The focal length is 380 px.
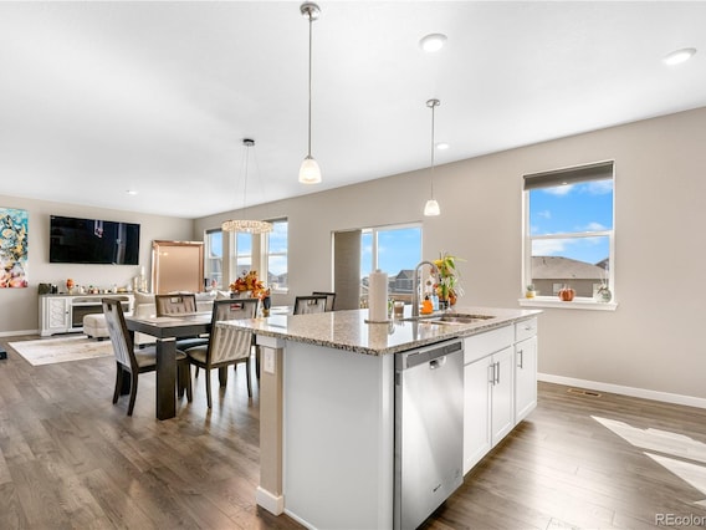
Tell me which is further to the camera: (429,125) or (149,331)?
(429,125)

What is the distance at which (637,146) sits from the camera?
150 inches

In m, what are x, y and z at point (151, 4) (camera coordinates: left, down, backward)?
(1.10, -1.41, -2.02)

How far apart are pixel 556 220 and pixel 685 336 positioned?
1.57 meters

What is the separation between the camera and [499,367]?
251 cm

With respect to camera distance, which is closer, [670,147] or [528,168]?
[670,147]

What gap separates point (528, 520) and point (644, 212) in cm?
321

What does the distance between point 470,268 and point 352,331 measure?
129 inches

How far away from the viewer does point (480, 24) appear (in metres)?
2.28

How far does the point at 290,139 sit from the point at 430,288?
2.19 m

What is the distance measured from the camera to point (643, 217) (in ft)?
12.4

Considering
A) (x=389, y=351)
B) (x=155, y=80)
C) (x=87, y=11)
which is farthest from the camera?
(x=155, y=80)

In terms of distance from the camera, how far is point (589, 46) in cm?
253

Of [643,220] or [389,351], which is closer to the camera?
[389,351]

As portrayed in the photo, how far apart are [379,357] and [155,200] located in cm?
718

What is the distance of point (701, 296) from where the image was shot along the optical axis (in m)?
3.50

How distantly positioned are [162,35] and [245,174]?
3204 millimetres

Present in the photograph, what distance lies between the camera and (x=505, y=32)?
2.37 m

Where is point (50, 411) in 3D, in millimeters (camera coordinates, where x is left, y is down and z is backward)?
(2598, 1253, -3167)

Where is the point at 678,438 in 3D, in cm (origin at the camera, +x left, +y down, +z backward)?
(-232, 124, -283)

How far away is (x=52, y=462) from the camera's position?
2.32m

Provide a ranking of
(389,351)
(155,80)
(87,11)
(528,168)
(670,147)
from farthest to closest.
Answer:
1. (528,168)
2. (670,147)
3. (155,80)
4. (87,11)
5. (389,351)

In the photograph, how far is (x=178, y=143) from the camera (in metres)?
4.17
